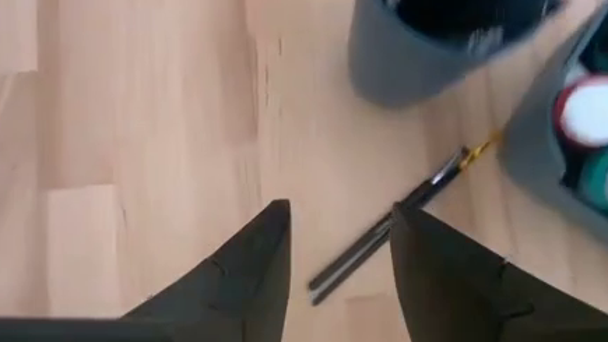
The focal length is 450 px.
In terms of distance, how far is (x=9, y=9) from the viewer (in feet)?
0.972

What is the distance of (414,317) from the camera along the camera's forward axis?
0.293 feet

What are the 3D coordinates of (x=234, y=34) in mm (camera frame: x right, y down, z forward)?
(-47, -92, 304)

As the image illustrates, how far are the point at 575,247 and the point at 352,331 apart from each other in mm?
159

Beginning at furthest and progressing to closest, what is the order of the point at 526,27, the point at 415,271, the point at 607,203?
1. the point at 607,203
2. the point at 526,27
3. the point at 415,271

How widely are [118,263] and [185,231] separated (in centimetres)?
4.5

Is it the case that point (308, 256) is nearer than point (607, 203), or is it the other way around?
point (607, 203)

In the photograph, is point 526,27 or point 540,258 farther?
point 540,258

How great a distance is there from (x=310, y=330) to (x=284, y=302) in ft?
0.656

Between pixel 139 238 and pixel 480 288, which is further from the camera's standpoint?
pixel 139 238

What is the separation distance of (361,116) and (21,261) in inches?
9.10

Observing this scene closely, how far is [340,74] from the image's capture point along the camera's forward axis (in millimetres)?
305

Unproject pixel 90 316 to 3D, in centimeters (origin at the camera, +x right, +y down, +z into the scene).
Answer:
(-12.9, 8.8, 27.2)

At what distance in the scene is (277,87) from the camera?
301 mm

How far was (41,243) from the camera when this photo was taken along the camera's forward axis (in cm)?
27.6

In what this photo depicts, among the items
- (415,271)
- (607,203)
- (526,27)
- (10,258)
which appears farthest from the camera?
(10,258)

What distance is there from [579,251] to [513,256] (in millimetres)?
46

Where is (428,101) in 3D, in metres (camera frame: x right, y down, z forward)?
(0.085, -0.047, 0.306)

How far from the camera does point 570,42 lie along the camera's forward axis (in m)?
0.264

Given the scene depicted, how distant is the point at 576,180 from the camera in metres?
0.247

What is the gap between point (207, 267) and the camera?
0.236 ft

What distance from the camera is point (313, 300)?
28.2cm

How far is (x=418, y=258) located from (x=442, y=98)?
0.799 ft
